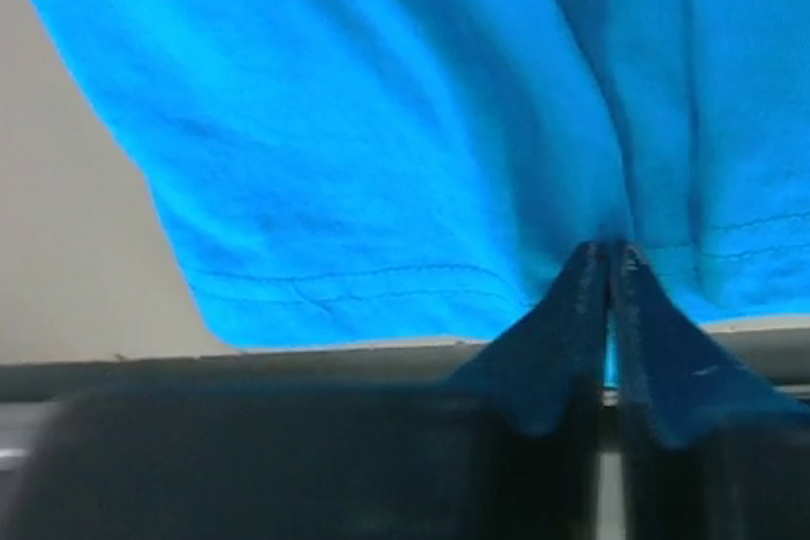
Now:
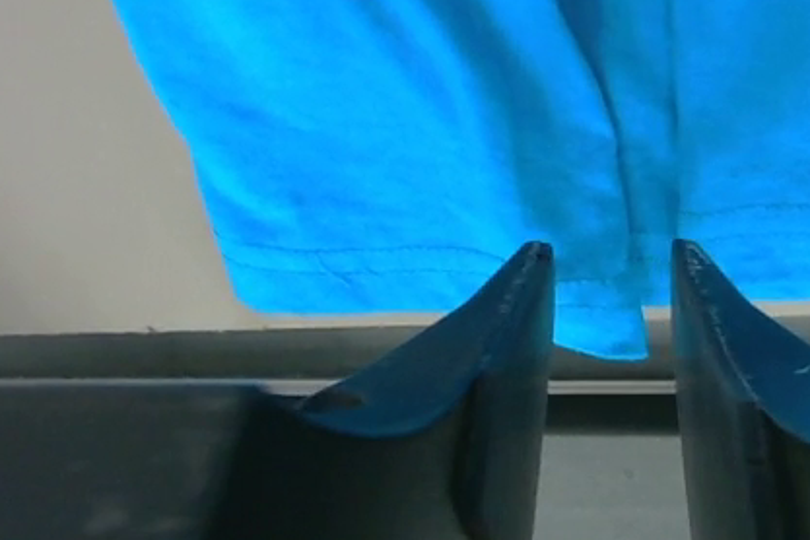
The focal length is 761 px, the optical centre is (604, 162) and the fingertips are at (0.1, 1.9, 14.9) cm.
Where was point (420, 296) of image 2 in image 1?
[412, 320]
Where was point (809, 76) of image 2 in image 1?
out of view
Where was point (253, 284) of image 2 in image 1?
[222, 316]
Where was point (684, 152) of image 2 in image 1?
[706, 158]
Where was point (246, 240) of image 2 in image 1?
[211, 269]
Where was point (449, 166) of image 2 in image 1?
[438, 179]
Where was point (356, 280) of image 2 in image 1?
[337, 308]
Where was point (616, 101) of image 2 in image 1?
[625, 102]
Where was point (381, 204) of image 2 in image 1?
[362, 224]
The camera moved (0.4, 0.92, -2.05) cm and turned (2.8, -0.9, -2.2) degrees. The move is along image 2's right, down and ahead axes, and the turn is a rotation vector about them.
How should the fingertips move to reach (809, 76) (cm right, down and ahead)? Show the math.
Match in image 1: out of view, so can't triangulate
Estimated depth: about 14.6 cm
Right of the camera = (x - centre x) * depth / focal length = (809 - 604) * 14.6 / 761 = 3.9 cm
Down from the camera = (y - centre y) * depth / focal length = (76 - 162) * 14.6 / 761 = -1.6 cm
From the fingertips = (right, down, depth) - fingertips = (3.9, -1.6, 14.6) - (0.1, 1.9, 14.9) = (3.8, -3.5, -0.3) cm
Would closing now pinch that exact spot? no
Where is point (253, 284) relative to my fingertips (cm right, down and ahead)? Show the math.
Match in image 1: (222, 316)
Lens distortion: small
Without the rotation = (222, 316) rotated by (-2.8, 0.9, 2.2) degrees = (227, 339)
Shift in y = 339 - 284 = 55 px
Pixels from centre = 339 - 162 = 177 px
Depth = (focal length * move down - pixels from centre * move ahead) / shift = (761 * 0.92 - 177 * (-2.05)) / 55 = (700.12 - (-362.85)) / 55 = 1062.97 / 55 = 19.3 cm
Right of the camera = (x - centre x) * depth / focal length = (253 - 604) * 19.3 / 761 = -8.9 cm
Down from the camera = (y - centre y) * depth / focal length = (284 - 162) * 19.3 / 761 = 3.1 cm
From the fingertips = (right, down, depth) - fingertips = (-8.9, 3.1, 19.3) - (0.1, 1.9, 14.9) = (-9.0, 1.2, 4.4) cm
Would closing now pinch that exact spot? no
